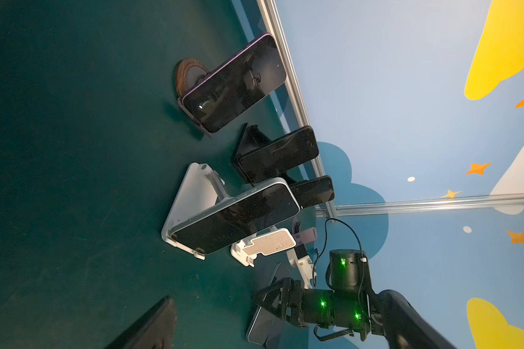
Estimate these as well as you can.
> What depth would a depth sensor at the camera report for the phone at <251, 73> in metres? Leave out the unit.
0.270
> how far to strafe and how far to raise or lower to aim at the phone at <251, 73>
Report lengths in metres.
0.037 to the left; 0.081 up
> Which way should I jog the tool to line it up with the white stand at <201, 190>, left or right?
left
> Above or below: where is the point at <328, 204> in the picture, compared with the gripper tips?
above
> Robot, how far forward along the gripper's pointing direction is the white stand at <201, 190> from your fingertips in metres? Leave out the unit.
0.187
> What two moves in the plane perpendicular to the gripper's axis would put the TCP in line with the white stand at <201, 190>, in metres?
0.111 to the left; 0.058 down
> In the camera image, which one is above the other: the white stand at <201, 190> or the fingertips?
the white stand at <201, 190>
